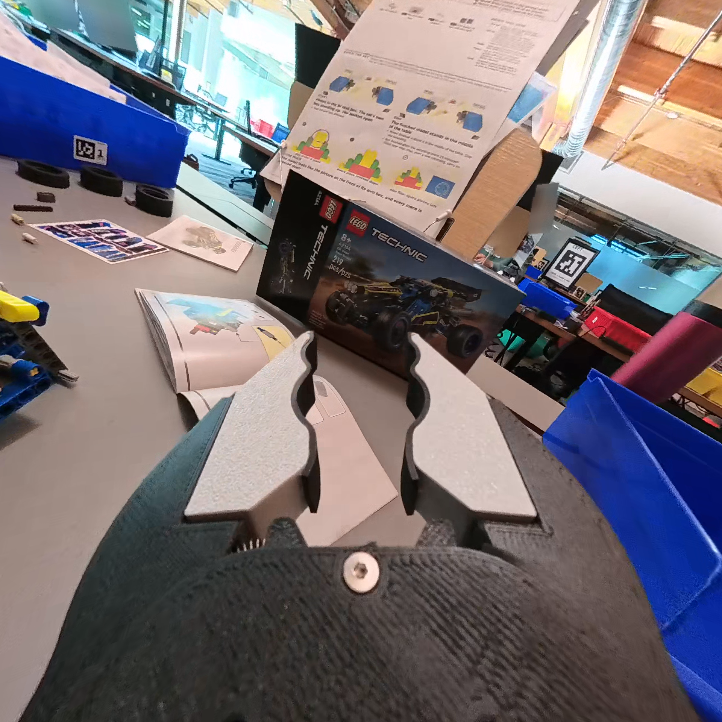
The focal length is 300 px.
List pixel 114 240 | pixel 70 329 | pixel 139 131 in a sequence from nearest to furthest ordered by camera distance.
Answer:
1. pixel 70 329
2. pixel 114 240
3. pixel 139 131

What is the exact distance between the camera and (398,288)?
311 mm

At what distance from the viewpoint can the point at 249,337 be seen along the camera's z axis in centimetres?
25.4

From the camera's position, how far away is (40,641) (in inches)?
3.94

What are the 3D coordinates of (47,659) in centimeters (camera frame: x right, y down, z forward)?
(-10.1, 9.6, 9.8)

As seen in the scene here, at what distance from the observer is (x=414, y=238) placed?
0.947 feet

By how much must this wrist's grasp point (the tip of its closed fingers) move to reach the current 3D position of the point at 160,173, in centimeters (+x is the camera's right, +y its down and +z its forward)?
(-34.8, -31.0, 37.3)

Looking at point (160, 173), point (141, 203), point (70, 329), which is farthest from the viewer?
point (160, 173)

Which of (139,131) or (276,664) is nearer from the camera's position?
(276,664)

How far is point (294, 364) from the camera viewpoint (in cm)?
10.7

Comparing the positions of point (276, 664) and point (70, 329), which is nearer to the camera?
point (276, 664)

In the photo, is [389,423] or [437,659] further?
[389,423]

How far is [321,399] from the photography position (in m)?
0.23

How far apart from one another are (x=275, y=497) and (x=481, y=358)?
1.768 feet

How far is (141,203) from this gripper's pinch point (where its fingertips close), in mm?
449

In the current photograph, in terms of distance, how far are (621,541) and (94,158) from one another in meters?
0.72

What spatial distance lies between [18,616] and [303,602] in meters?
0.13

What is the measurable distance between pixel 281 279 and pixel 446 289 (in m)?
0.18

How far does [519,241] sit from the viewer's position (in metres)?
1.45

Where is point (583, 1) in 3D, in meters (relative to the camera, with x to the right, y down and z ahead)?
(0.301, -0.486, 0.410)

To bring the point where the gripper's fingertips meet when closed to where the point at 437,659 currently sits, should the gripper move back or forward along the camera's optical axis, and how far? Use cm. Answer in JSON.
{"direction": "back", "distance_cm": 11.2}

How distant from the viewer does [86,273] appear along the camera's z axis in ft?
0.86

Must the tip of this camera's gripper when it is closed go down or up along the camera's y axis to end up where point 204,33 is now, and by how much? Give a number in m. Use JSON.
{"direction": "up", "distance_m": 4.584}

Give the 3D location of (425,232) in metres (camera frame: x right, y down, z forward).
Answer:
(0.081, -0.162, 0.384)

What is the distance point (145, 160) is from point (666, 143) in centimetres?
712.8

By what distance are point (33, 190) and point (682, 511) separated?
616 millimetres

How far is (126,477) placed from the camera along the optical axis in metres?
0.15
